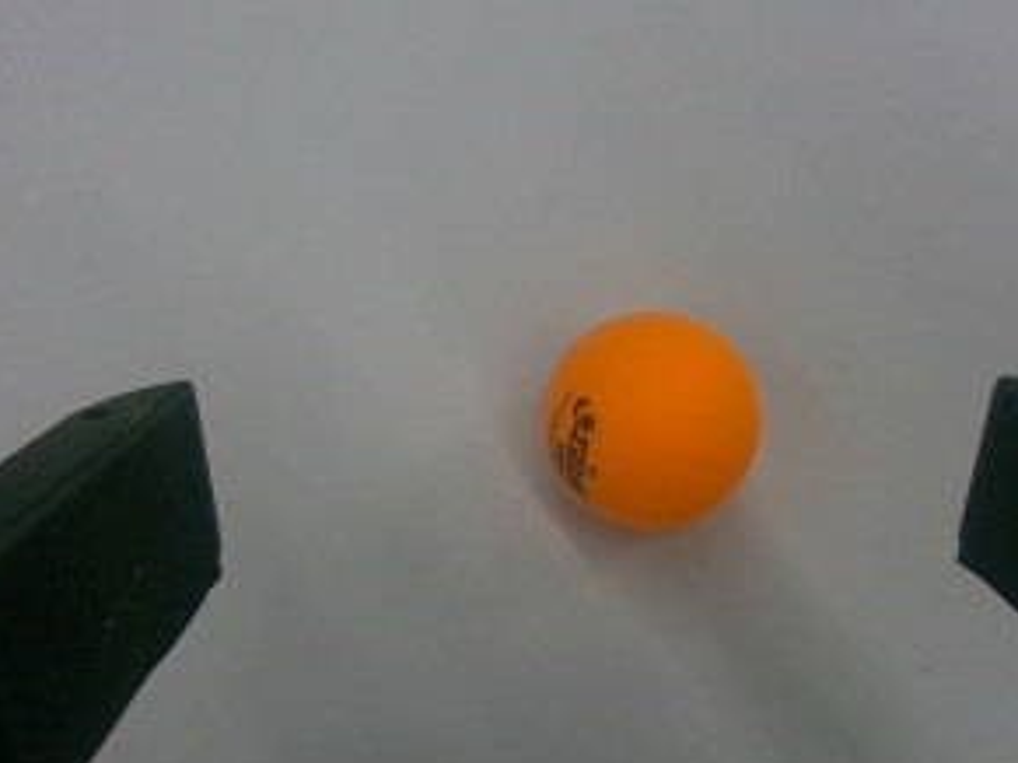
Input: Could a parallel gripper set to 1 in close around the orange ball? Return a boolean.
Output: False
